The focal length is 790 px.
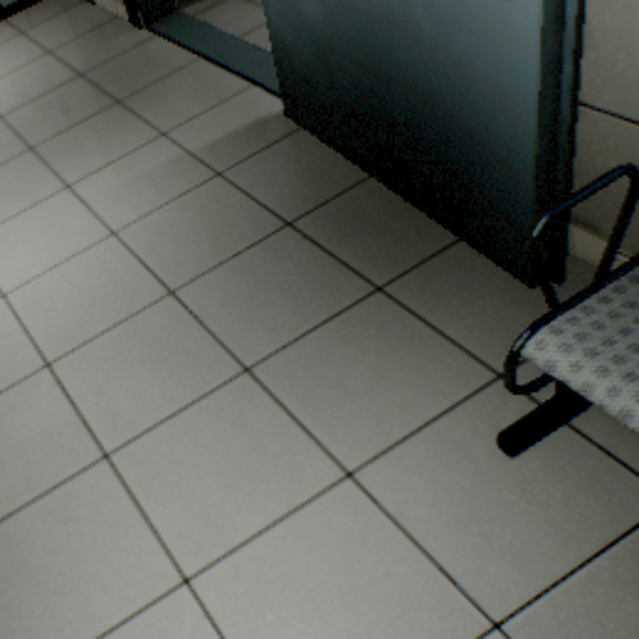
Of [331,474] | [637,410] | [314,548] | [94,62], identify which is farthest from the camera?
[94,62]

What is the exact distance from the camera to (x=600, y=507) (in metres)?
1.96

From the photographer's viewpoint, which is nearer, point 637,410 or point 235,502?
point 637,410

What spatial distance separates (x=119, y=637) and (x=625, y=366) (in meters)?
1.25

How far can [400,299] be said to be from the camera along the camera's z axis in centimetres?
254

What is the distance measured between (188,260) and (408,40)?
1.04 m

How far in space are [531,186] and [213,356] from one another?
101cm

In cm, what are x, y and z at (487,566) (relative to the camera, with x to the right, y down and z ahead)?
(35, 56, 188)

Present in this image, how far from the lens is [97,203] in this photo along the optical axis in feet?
10.6

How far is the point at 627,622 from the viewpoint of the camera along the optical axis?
1764 millimetres

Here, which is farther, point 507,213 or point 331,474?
point 507,213

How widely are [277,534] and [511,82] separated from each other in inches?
49.1

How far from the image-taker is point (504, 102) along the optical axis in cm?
214

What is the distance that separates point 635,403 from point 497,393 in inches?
25.7

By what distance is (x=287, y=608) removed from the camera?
6.07 ft

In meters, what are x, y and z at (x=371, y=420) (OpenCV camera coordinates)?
(0.12, 0.28, 2.22)

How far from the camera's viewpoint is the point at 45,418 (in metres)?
2.38

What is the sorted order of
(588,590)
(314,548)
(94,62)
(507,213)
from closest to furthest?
1. (588,590)
2. (314,548)
3. (507,213)
4. (94,62)

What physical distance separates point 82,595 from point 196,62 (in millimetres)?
2899

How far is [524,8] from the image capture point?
1927 millimetres

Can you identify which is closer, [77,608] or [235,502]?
[77,608]

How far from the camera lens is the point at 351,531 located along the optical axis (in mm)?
1979

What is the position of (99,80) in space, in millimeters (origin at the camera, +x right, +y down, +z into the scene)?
(-1185, -1274, 4091)
